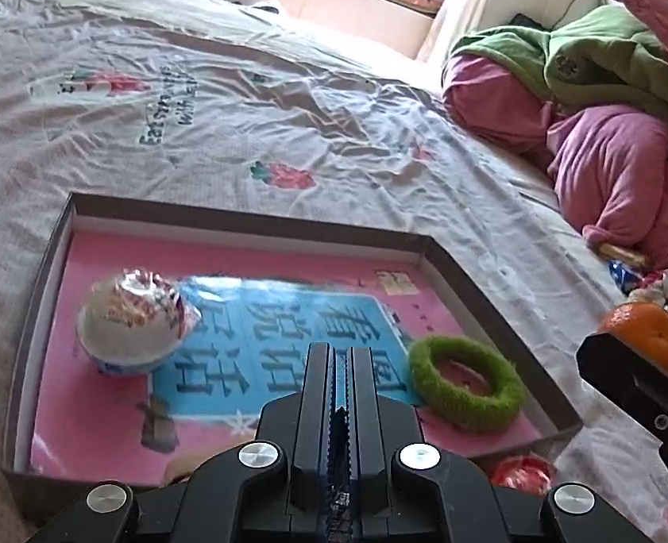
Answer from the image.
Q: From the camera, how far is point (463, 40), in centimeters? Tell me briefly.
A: The z-distance from the camera to point (463, 40) is 113.8 cm.
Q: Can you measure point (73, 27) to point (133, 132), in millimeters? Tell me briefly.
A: Measured in 3D, the distance from point (73, 27) to point (133, 132) is 415 mm.
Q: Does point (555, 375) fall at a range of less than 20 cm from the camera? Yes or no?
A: No
